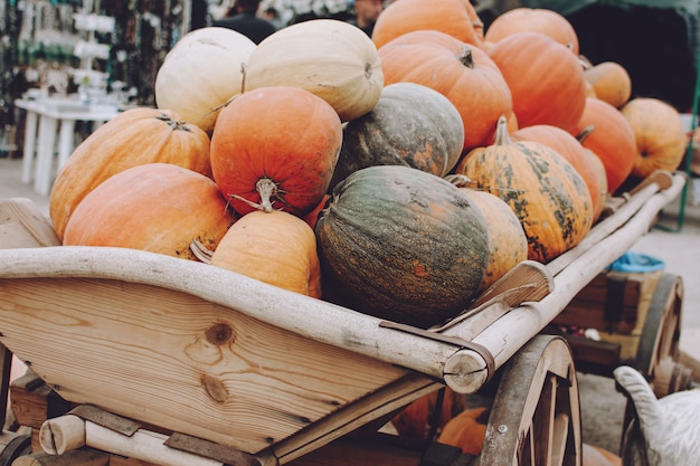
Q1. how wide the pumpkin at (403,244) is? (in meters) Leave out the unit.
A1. 0.29

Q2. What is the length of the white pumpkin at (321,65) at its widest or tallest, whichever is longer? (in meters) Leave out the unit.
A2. 0.26

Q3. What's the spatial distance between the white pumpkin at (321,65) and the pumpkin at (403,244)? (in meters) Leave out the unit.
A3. 0.45

